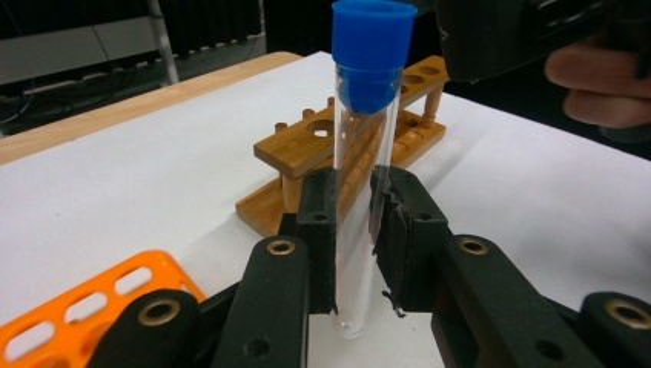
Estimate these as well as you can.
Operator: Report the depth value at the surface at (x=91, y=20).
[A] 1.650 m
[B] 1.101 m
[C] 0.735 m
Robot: A
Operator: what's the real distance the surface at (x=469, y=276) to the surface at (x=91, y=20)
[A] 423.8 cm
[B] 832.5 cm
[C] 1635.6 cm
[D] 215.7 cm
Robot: D
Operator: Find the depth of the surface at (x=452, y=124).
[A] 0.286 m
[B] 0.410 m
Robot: B
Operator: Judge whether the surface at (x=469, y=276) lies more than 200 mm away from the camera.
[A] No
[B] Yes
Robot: A
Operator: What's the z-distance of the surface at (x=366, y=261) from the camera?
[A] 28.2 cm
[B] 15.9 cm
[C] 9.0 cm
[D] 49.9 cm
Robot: C
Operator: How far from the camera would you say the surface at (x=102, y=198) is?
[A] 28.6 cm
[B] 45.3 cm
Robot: A
